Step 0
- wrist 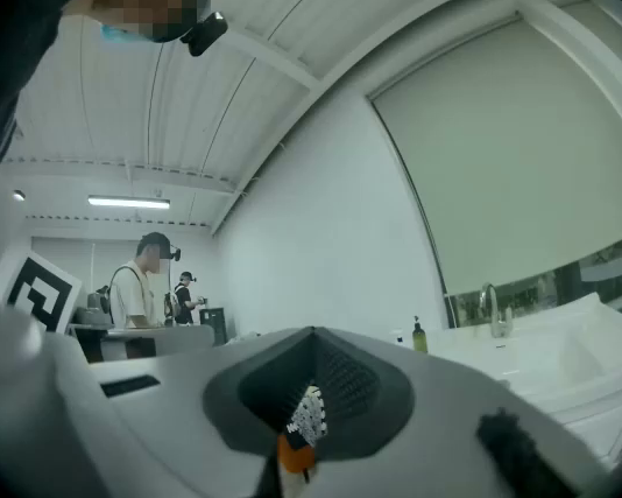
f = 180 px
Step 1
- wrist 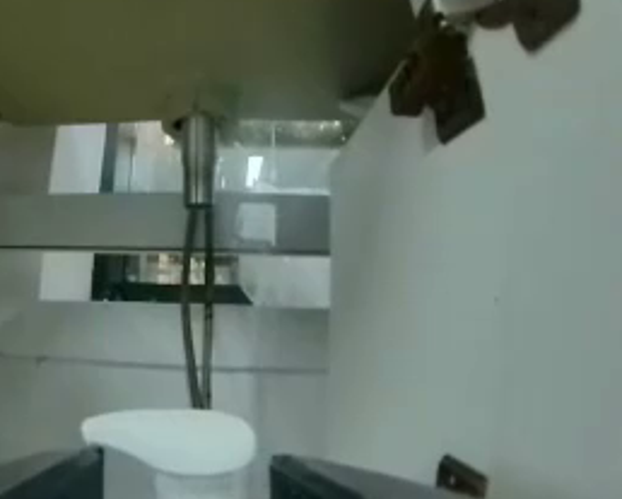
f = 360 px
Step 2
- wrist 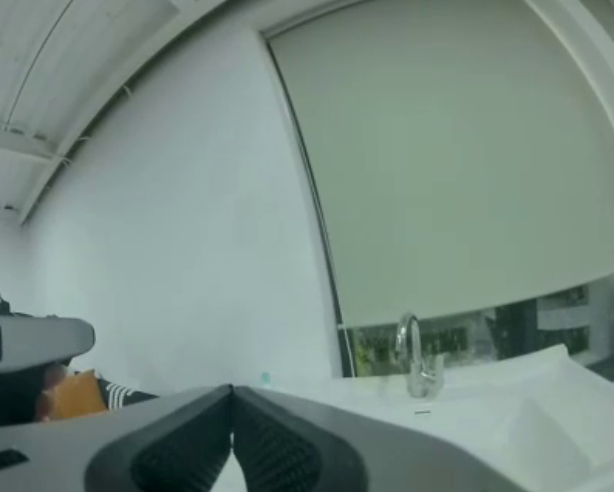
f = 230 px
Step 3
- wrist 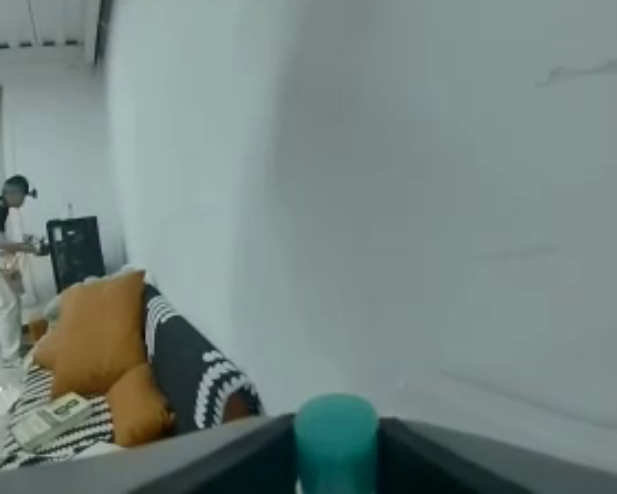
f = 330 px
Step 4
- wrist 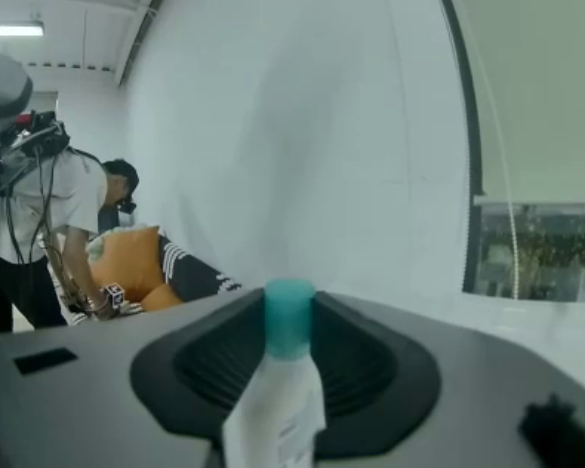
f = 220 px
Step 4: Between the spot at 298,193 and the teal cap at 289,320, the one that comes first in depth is the teal cap at 289,320.
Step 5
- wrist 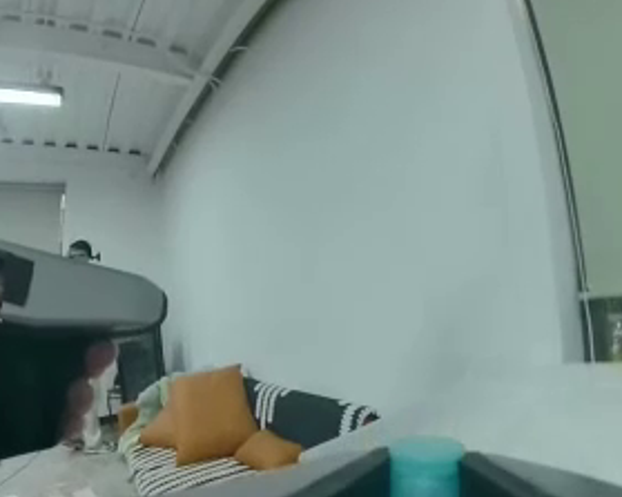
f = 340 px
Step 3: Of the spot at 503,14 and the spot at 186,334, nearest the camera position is the spot at 503,14.
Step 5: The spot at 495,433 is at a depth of 43 centimetres.
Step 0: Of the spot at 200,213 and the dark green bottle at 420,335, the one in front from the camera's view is the dark green bottle at 420,335.
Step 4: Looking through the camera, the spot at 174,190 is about 115 centimetres away.
